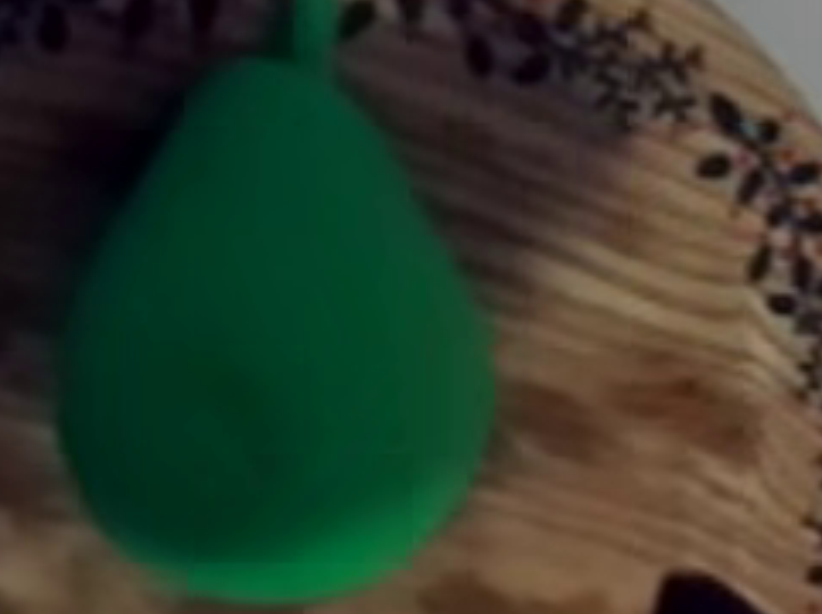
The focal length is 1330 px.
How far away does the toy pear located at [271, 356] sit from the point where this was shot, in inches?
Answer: 6.8
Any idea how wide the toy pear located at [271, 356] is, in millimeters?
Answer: 59
